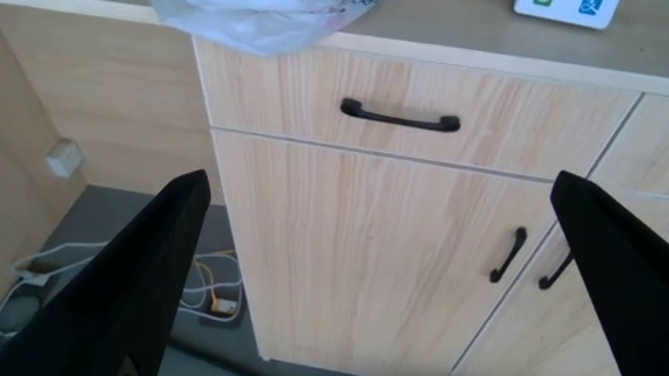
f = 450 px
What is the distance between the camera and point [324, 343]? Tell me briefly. Maybe 95.0 cm.
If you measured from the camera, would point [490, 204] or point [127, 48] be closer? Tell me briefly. Closer: point [490, 204]
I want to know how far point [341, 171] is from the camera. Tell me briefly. 56.1 cm or so.
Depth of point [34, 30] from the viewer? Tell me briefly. 106.1 cm or so.
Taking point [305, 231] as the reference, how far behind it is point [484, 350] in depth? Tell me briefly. My estimate is 18.2 cm.
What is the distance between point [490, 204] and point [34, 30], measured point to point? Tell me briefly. About 107.0 cm apart.
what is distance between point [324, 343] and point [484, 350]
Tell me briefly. Looks like 32.3 cm.
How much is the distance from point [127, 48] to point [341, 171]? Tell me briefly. I'd say 74.1 cm.
